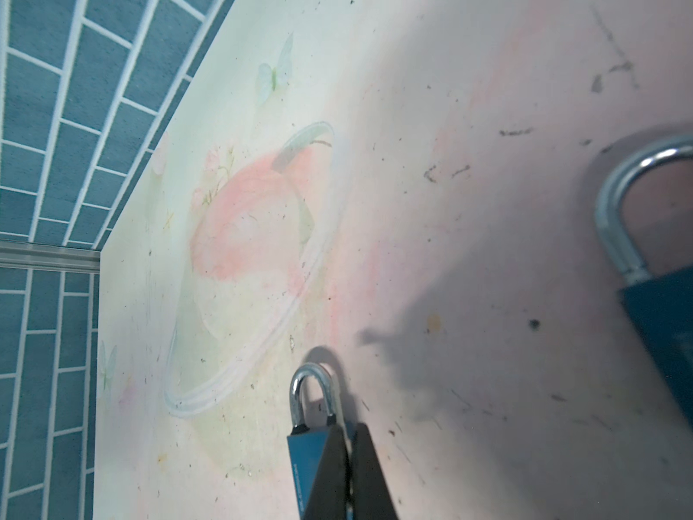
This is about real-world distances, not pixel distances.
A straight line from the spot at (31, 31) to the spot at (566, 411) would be 44.3 centimeters long.
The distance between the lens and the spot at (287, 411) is 16.0 centimeters.
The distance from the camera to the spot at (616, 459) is 7.5 centimeters.
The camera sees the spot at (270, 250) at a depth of 18.7 centimeters.
